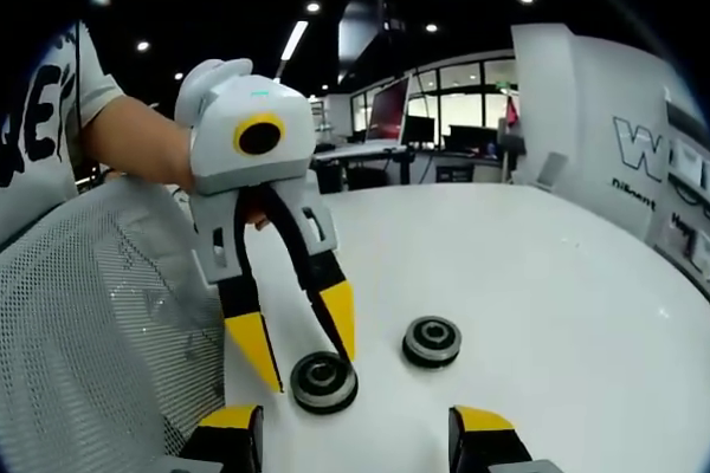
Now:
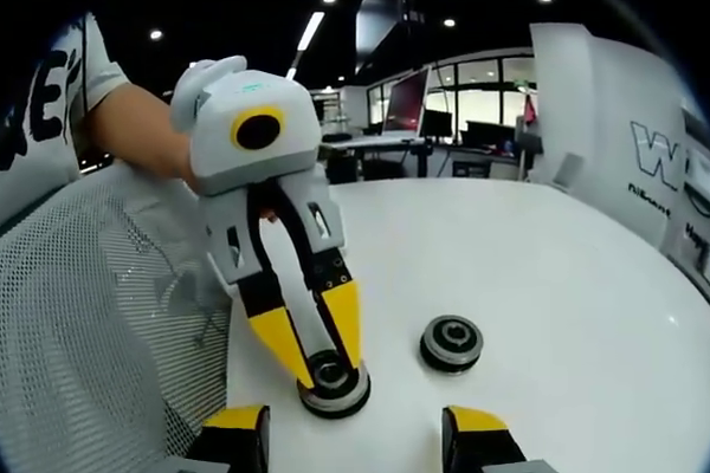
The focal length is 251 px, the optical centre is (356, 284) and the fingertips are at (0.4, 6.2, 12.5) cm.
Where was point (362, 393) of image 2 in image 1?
[350, 389]
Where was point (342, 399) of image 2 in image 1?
[331, 396]
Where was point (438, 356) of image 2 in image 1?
[419, 353]
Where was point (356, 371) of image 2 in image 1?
[347, 370]
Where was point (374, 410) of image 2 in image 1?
[363, 407]
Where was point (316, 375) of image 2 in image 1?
[308, 375]
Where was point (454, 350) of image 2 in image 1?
[434, 347]
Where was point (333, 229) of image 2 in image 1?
[326, 233]
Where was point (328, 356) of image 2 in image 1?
[318, 357]
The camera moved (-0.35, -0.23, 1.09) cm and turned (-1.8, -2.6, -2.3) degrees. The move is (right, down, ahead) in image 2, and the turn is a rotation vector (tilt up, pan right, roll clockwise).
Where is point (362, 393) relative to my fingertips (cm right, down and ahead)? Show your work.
In image 1: (350, 389)
Lens distortion: small
With the camera's turn undone = (350, 389) rotated by (1.8, 2.6, 2.3) degrees = (357, 380)
Parallax in y = 380 - 393 = -13 px
Pixels from centre = 380 - 284 = 96 px
Depth = (focal length × move down - pixels from centre × move ahead) / parallax = (251 × (-0.23) - 96 × 1.09) / (-13) = (-57.73 - 104.64) / (-13) = -162.37 / (-13) = 12.5 cm
Right of the camera ≈ 0.3 cm
Down from the camera ≈ 5.8 cm
Offset = (right, down, depth) - fingertips = (0.3, 5.8, 12.5) - (0.4, 6.2, 12.5) = (-0.1, -0.4, 0.0) cm
Between the fingers? yes
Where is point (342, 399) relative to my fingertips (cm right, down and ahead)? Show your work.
In image 1: (331, 396)
Lens distortion: small
With the camera's turn undone = (331, 396) rotated by (1.8, 2.6, 2.3) degrees = (338, 385)
Parallax in y = 385 - 399 = -14 px
Pixels from centre = 385 - 284 = 101 px
Depth = (focal length × move down - pixels from centre × move ahead) / parallax = (251 × (-0.23) - 101 × 1.09) / (-14) = (-57.73 - 110.09) / (-14) = -167.82 / (-14) = 12.0 cm
Right of the camera ≈ -0.7 cm
Down from the camera ≈ 6.0 cm
Offset = (right, down, depth) - fingertips = (-0.7, 6.0, 12.0) - (0.4, 6.2, 12.5) = (-1.1, -0.2, -0.5) cm
Between the fingers? yes
